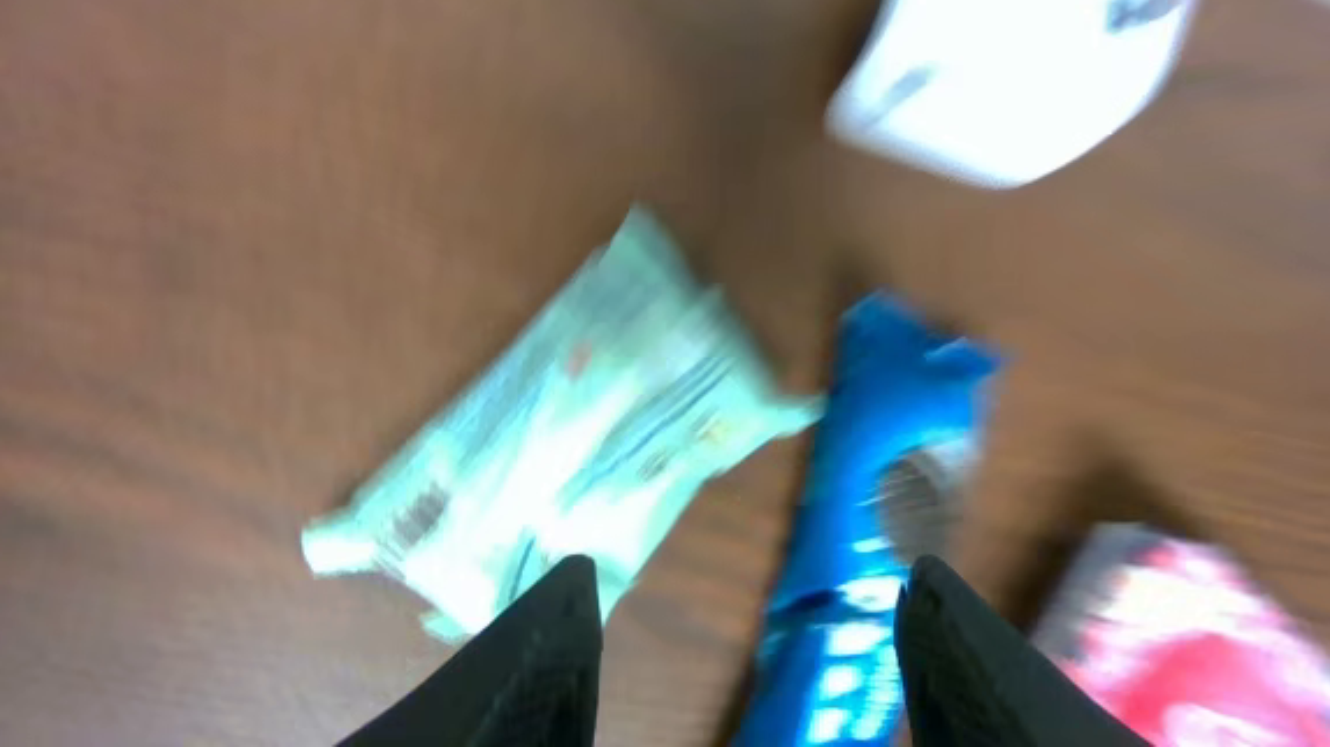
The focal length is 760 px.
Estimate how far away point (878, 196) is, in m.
0.271
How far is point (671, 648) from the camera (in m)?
0.227
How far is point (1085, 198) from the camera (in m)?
0.299
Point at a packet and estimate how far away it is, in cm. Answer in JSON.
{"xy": [558, 467], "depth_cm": 19.5}
